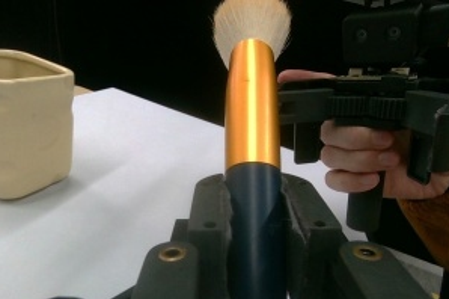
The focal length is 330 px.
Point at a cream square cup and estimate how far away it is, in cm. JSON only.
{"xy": [5, 117], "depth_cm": 24.5}
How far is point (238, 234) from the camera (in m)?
0.083
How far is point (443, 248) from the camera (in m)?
0.296
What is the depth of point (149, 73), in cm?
105.4
